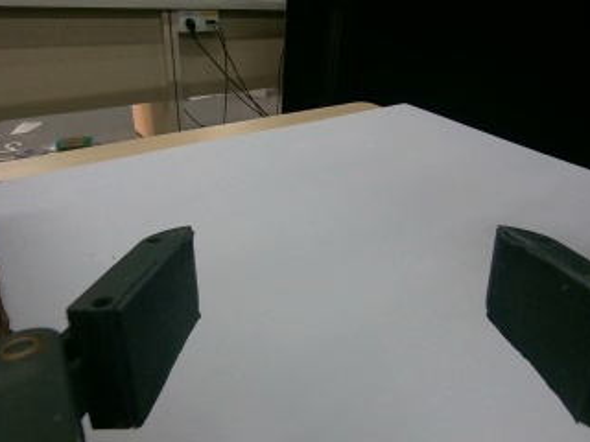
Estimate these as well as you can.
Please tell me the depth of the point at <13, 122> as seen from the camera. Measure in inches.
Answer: Roughly 86.8 in from the viewpoint.
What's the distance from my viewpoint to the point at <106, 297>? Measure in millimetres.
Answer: 68 mm or so.
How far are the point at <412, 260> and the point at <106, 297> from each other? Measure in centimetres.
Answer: My estimate is 28.7 cm.
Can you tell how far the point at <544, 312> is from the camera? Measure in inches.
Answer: Close to 3.1 in.
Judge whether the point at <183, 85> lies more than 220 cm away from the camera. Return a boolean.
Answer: False
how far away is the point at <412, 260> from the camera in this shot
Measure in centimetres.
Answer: It's about 32.4 cm away.
